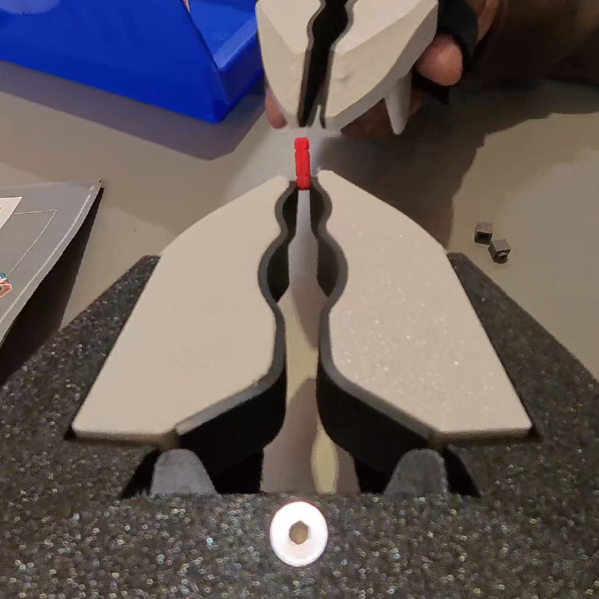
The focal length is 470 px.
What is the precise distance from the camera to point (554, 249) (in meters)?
0.240

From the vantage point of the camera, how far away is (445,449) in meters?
0.067

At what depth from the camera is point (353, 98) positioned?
13.2cm

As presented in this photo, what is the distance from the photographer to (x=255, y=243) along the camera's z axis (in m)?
0.098

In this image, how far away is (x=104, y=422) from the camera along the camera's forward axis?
0.227ft

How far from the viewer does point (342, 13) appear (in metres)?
0.165

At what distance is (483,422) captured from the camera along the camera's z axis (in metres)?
0.069

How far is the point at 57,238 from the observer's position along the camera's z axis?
0.246 meters

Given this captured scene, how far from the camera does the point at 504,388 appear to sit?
7.3 centimetres

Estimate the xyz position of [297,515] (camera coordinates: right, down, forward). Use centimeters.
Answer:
(0.0, 2.3, 5.8)
